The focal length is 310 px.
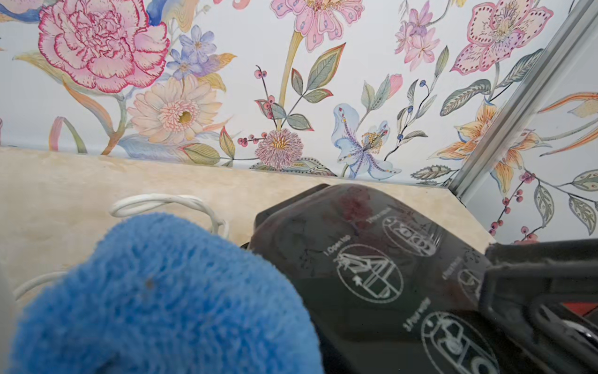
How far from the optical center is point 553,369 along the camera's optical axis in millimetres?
94

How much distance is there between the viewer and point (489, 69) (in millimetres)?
629

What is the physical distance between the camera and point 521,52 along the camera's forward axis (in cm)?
62.8

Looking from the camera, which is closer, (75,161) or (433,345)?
(433,345)

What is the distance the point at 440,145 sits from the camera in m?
0.712

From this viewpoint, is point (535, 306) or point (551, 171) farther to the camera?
point (551, 171)

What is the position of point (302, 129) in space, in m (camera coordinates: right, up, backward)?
(0.004, 0.098, -0.576)

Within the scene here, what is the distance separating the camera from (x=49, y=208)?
0.358 meters

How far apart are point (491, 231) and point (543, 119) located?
234 mm

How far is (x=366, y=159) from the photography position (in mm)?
669

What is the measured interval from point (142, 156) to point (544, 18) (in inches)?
29.00

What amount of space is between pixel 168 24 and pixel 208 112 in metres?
0.130

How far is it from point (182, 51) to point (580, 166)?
69.7 centimetres

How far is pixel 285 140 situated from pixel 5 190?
407 mm

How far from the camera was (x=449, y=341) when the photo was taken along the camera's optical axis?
0.100 m

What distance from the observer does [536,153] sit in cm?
66.8

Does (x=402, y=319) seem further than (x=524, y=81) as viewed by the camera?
No

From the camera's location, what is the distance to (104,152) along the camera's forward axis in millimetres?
487

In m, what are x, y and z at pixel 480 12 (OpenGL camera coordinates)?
(0.296, 0.269, -0.552)

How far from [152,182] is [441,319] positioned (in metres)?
0.436

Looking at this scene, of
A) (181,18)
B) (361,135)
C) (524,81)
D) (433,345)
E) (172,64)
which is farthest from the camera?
(524,81)

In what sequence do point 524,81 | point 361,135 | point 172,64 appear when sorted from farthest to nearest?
point 524,81 → point 361,135 → point 172,64

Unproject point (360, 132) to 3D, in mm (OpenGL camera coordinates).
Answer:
(115, 97, -622)
